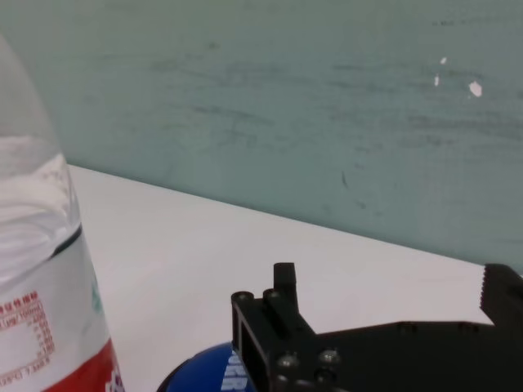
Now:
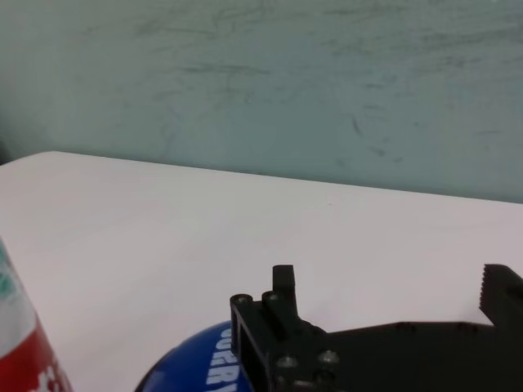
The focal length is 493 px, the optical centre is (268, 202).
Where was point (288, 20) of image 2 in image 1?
[294, 82]
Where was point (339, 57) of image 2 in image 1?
[336, 121]
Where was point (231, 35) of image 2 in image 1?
[240, 86]
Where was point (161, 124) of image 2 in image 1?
[162, 152]
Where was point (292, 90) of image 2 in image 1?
[291, 141]
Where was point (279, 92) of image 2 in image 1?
[278, 141]
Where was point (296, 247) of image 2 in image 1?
hidden
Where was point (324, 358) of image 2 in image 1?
on the gripper
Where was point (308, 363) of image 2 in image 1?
on the gripper
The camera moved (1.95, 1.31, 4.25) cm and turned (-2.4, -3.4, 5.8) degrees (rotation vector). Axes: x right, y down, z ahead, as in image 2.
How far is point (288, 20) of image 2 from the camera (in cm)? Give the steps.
Same point in image 1: (294, 82)
Lens distortion: small
With the camera's turn undone = (294, 82) rotated by (2.4, 3.4, -5.8) degrees = (310, 56)
Parallax in y = 56 − 20 = 36 px
Pixels from centre = 56 − 202 = -146 px
Depth = (focal length × move down − pixels from centre × move ahead) ÷ parallax = (493 × 1.31 − (-146) × 4.25) ÷ 36 = (645.83 − (-620.5)) ÷ 36 = 1266.33 ÷ 36 = 35.2 cm
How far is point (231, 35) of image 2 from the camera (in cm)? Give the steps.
Same point in image 1: (240, 86)
Lens distortion: small
With the camera's turn undone = (240, 86) rotated by (2.4, 3.4, -5.8) degrees = (256, 66)
Parallax in y = 66 − 35 = 31 px
Pixels from centre = 66 − 202 = -136 px
Depth = (focal length × move down − pixels from centre × move ahead) ÷ parallax = (493 × 1.31 − (-136) × 4.25) ÷ 31 = (645.83 − (-578)) ÷ 31 = 1223.83 ÷ 31 = 39.5 cm
